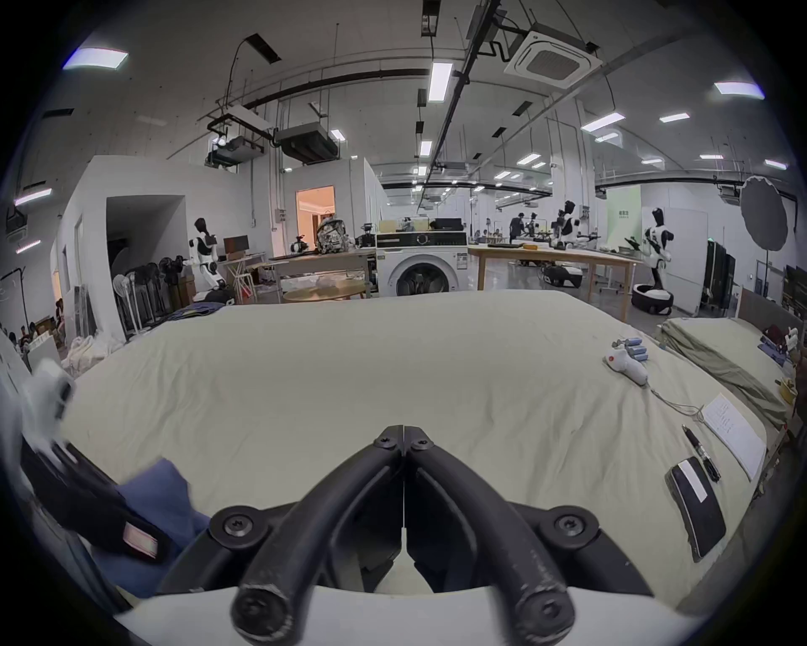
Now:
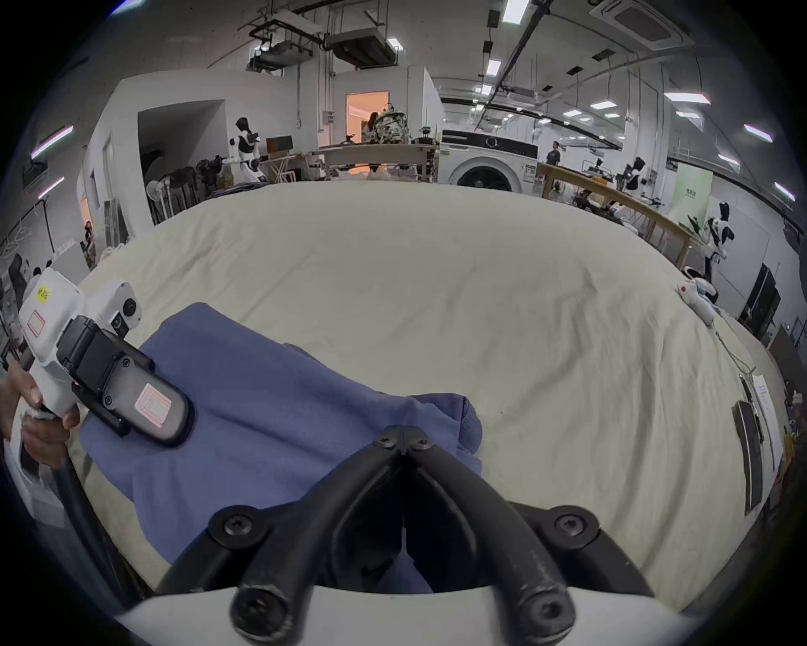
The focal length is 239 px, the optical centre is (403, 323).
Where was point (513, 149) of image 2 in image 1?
[444, 241]
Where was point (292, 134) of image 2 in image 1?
[247, 234]
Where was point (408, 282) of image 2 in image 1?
[326, 456]
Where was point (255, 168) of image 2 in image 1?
[214, 271]
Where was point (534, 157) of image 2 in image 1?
[463, 244]
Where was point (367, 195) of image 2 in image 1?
[305, 334]
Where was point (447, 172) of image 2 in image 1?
[385, 276]
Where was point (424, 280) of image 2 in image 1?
[338, 453]
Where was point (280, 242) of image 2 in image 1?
[232, 408]
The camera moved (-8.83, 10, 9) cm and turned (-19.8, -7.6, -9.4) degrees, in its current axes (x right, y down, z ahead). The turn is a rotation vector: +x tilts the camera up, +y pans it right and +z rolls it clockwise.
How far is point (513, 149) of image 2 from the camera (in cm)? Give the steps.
Match in image 1: (444, 241)
Lens distortion: too large to triangulate
Depth by eye ≈ 104.2 cm
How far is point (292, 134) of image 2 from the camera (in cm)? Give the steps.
Match in image 1: (247, 234)
Lens distortion: too large to triangulate
Depth by eye ≈ 428.9 cm
